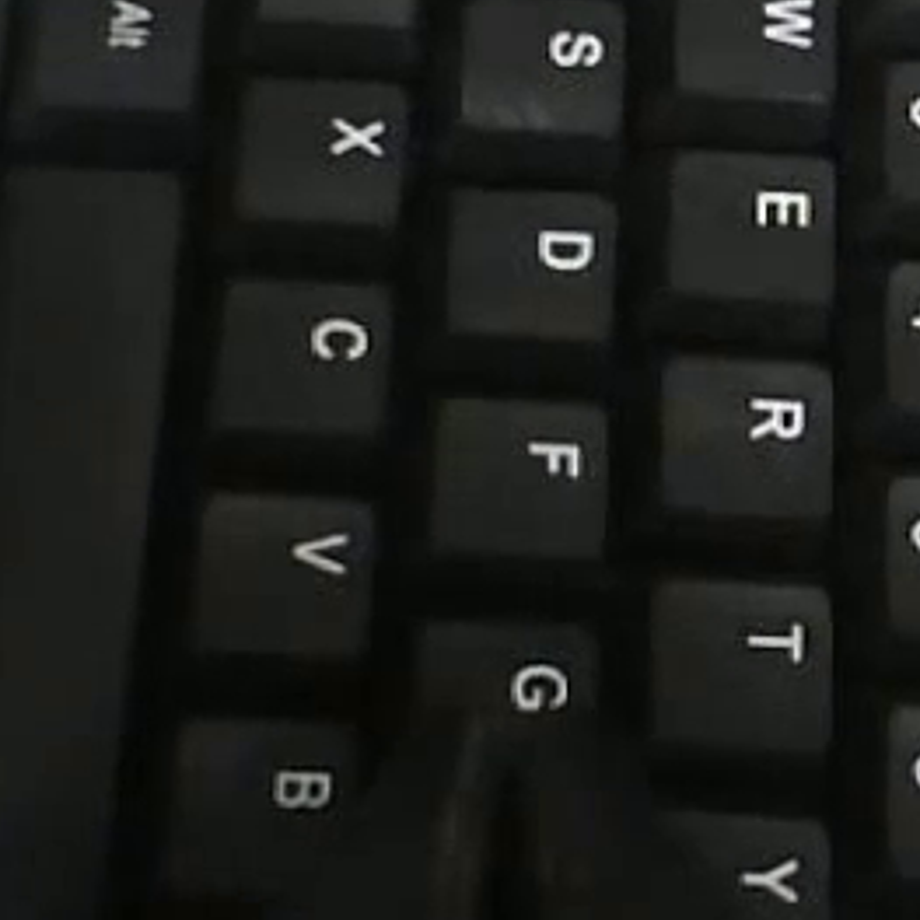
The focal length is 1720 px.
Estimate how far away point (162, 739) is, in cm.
14.0
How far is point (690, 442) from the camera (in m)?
0.145
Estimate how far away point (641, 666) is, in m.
0.141
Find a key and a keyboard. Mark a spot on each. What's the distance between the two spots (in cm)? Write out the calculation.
Key: pixel (113, 29), depth ~ 15.5 cm
Keyboard: pixel (673, 204), depth ~ 15.0 cm
Difference across the image ~ 5.2 cm
Depth difference = 15.5 - 15.0 = 0.5 cm
Distance = sqrt(difference across the image**2 + depth difference**2) = sqrt(5.2**2 + 0.5**2) = 5.2 cm
